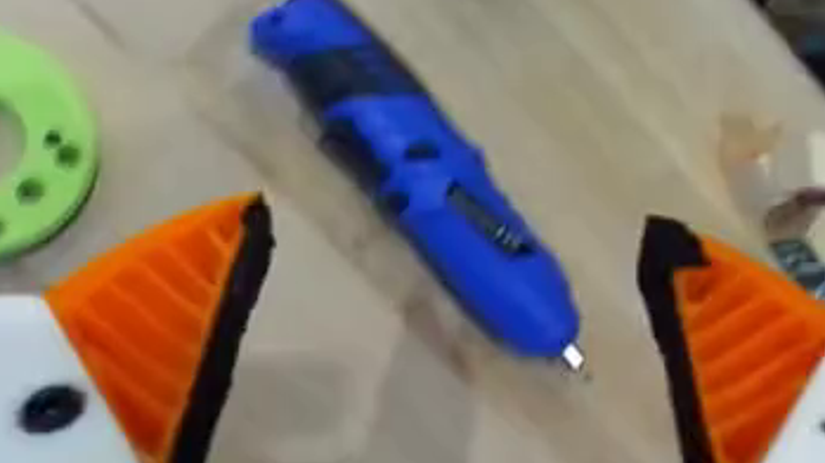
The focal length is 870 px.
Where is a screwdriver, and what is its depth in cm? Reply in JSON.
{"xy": [417, 178], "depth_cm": 37.4}
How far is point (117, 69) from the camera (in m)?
0.360
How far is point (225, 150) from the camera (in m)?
0.376
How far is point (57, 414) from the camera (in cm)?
15.0
